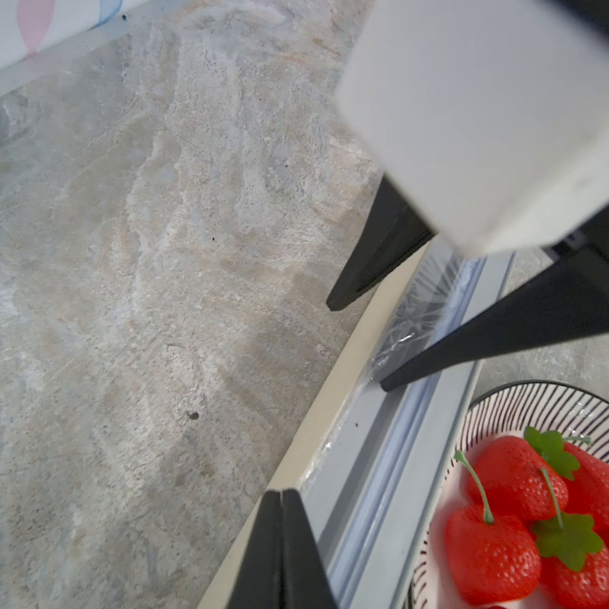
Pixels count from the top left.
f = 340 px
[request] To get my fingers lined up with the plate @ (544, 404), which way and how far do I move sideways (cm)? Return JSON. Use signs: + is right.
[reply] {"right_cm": 15.4}
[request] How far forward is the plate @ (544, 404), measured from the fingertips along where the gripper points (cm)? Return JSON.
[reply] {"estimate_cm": 9.2}
